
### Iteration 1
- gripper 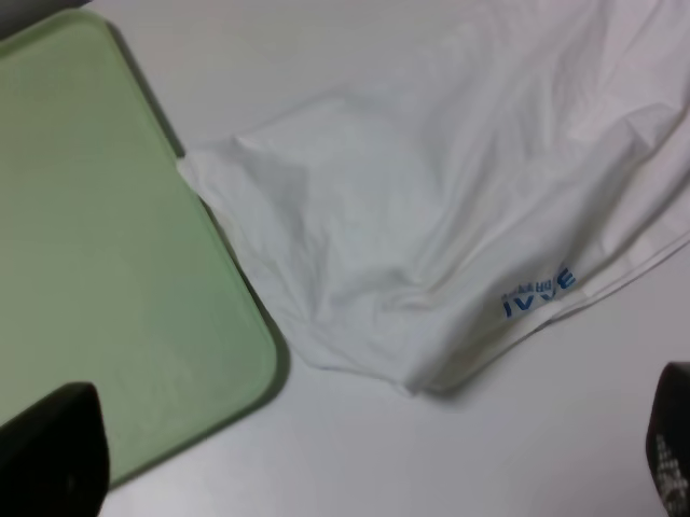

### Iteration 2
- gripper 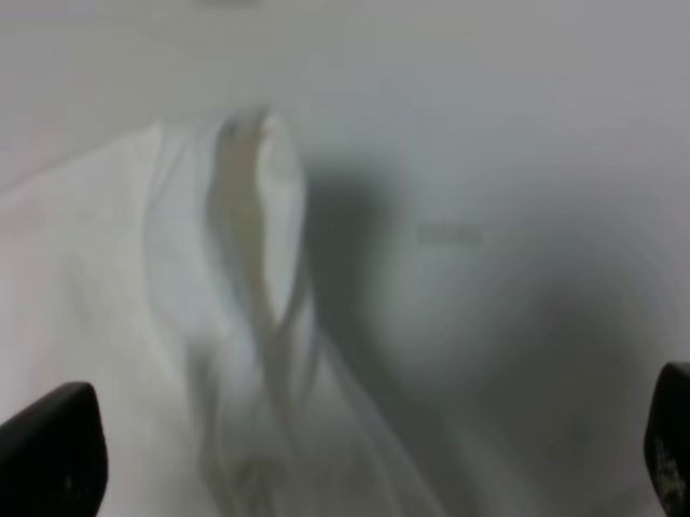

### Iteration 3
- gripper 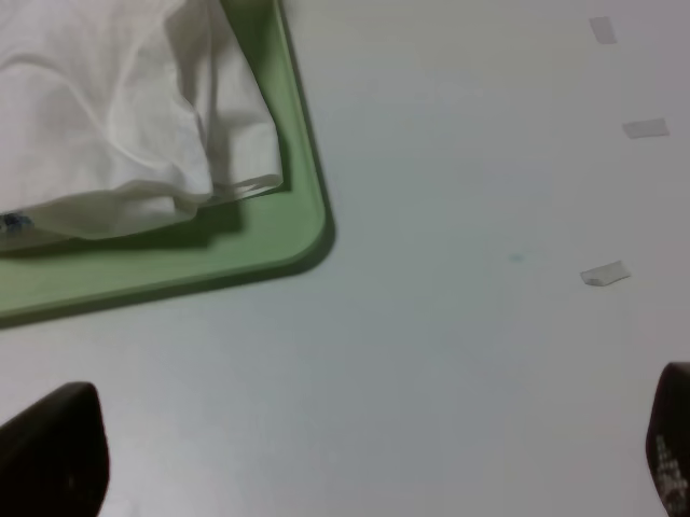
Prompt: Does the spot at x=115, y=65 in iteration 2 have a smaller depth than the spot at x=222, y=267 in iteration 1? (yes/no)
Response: yes

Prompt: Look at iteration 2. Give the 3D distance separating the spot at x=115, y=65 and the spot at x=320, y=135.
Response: 3.7 inches

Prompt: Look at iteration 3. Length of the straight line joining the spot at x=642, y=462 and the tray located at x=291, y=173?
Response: 10.7 inches

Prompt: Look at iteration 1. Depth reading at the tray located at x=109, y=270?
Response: 19.2 inches

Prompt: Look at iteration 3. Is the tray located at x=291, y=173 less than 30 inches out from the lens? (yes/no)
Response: yes

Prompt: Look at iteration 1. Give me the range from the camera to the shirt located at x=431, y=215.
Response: 18.4 inches

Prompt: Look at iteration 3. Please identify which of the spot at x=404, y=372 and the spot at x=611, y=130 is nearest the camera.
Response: the spot at x=404, y=372

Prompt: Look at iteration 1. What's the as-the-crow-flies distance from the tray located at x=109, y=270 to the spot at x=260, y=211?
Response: 4.7 inches

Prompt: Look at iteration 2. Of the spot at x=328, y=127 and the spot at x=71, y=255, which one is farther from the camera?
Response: the spot at x=328, y=127

